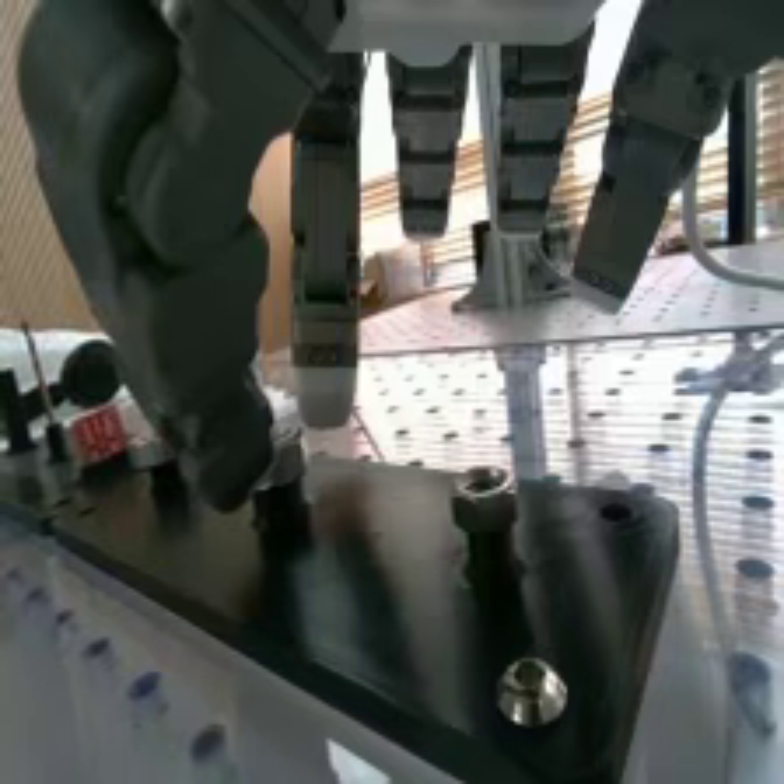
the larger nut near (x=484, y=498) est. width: 1.2 cm
